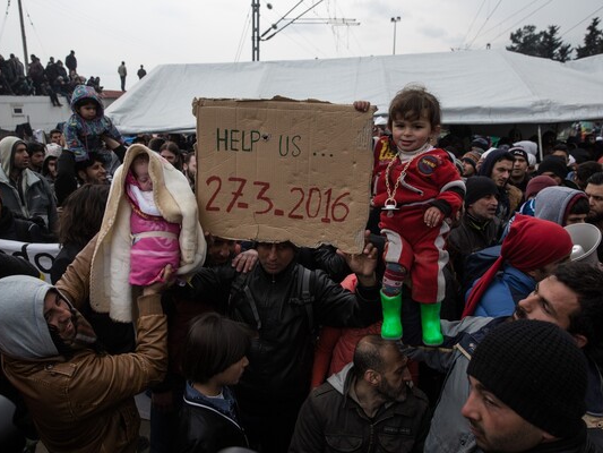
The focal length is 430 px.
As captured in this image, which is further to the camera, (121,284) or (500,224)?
(500,224)

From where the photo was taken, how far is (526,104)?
8.09m

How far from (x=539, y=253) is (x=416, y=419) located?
96cm

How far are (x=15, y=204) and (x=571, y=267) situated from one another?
5.70 metres

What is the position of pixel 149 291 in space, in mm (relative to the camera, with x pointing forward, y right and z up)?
(1756, -618, -265)

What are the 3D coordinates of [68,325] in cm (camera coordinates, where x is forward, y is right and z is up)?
(173, -93, -40)

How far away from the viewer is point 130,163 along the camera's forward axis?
1.76 meters

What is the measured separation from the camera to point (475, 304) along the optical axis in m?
2.08

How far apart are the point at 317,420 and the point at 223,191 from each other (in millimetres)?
1162

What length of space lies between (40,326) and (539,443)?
1713 millimetres

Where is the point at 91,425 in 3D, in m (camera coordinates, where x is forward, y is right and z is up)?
(1.85, -0.90, -0.85)

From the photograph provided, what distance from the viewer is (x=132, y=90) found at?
35.4 ft

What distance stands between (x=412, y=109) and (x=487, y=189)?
160 centimetres

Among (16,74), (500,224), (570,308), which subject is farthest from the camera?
(16,74)

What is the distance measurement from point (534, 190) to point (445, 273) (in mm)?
2533

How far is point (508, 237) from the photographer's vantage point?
6.73ft

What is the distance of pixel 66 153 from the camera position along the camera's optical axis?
13.1 feet

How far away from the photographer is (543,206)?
10.1 feet

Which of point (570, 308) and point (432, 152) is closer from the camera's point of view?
point (570, 308)

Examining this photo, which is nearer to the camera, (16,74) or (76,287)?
(76,287)

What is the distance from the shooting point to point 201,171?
1.86 m

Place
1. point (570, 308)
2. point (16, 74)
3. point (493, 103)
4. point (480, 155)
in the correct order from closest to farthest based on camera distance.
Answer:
point (570, 308) < point (480, 155) < point (493, 103) < point (16, 74)

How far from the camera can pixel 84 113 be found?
3813mm
